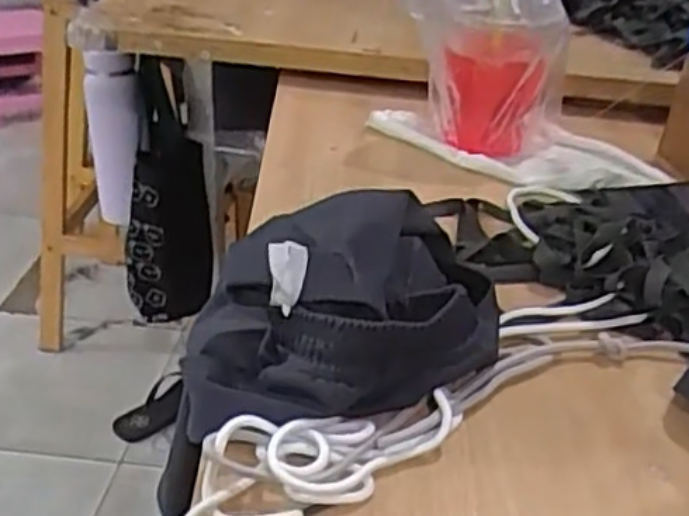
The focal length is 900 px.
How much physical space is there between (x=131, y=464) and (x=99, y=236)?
1.408 feet

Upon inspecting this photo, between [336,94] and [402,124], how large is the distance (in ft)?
0.350

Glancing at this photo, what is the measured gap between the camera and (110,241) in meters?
1.711

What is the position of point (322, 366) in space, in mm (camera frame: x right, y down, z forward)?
(-13, 64, 529)

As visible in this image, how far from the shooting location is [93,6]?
1.074m

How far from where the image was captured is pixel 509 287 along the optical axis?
69.4 cm

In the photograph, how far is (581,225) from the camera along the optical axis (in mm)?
718

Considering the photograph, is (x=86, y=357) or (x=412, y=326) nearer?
(x=412, y=326)

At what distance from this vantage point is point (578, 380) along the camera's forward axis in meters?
0.596

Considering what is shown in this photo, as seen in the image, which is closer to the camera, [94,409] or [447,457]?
[447,457]

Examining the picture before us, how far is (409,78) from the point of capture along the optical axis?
40.28 inches

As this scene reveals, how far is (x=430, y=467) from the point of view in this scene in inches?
20.39

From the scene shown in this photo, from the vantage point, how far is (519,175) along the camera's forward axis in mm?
846

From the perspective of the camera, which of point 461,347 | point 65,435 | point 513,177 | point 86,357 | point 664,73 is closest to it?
point 461,347

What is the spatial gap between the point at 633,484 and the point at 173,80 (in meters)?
1.077

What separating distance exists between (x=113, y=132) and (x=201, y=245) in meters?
0.198

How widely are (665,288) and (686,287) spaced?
0.067 ft

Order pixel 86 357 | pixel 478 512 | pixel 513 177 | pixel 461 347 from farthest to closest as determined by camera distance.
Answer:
pixel 86 357
pixel 513 177
pixel 461 347
pixel 478 512

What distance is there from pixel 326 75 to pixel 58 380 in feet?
3.376

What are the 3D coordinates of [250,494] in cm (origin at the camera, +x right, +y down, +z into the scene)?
(-5.2, 13.1, 49.2)

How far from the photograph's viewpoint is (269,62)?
102.6 centimetres

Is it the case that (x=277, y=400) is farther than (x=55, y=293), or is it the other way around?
(x=55, y=293)

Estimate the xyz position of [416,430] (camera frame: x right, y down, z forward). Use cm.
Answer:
(4.3, 10.4, 53.1)
